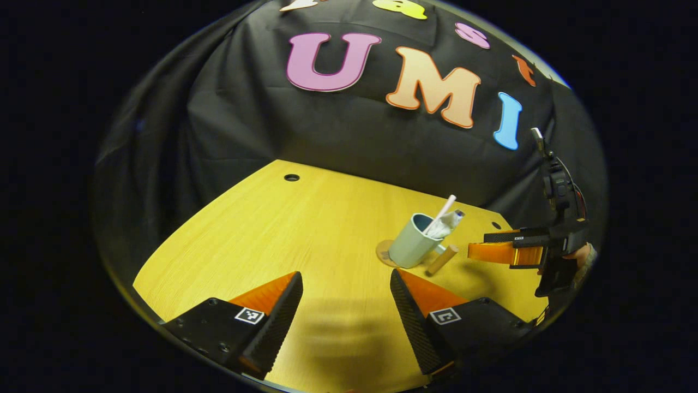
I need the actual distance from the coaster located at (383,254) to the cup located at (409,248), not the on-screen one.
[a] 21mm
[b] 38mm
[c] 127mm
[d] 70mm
d
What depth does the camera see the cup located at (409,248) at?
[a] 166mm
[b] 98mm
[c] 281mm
c
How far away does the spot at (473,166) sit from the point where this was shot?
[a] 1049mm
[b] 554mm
b
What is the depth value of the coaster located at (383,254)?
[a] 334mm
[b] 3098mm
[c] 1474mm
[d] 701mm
a
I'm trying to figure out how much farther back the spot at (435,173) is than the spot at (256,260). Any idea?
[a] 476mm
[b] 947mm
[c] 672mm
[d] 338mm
d
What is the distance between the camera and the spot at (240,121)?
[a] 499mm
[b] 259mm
a
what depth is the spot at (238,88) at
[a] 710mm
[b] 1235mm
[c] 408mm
c
